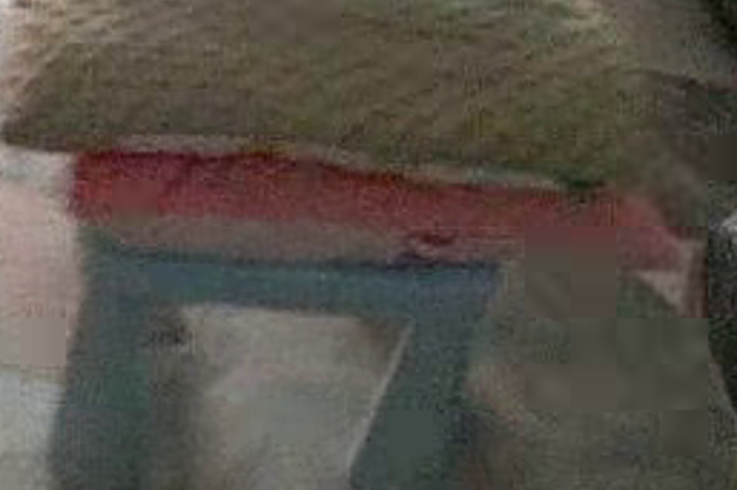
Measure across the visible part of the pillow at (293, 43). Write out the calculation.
Real size ≈ 41.1 cm
Opposite edges: (14, 23), (631, 69)
Apparent size = sqrt((631 - 14)^2 + (69 - 23)^2) = 619 px
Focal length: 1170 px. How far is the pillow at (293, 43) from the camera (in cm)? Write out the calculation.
Distance = focal length * real size / apparent size = 1170 * 41.1 / 619 = 77.7 cm
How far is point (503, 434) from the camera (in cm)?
105.0
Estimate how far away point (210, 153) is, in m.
0.714
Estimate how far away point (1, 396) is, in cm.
100.1
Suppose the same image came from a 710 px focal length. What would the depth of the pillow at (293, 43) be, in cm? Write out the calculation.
Distance = focal length * real size / apparent size = 710 * 41.1 / 619 = 47.1 cm
